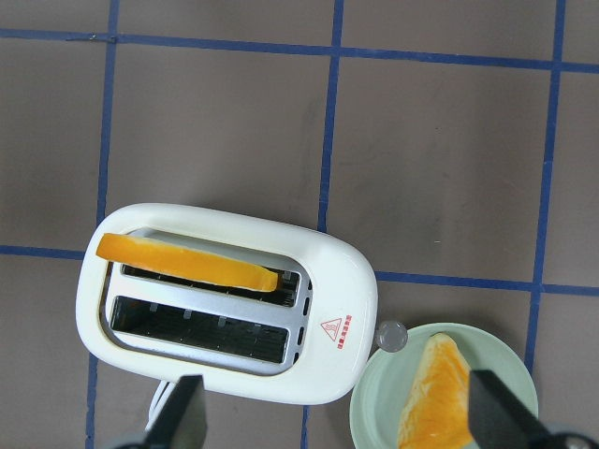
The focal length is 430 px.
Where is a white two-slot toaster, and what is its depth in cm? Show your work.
Position in the image: (292, 345)
Edges: (81, 274), (373, 331)
Apparent span = √((373 − 81)² + (331 − 274)²) = 298 px
Actual span ≈ 21.7 cm
Depth = focal length × actual span / apparent span = 430 × 21.7 / 298 = 31.3 cm
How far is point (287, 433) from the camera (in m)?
0.48
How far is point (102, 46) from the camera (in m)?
0.47
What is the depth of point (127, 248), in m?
0.24
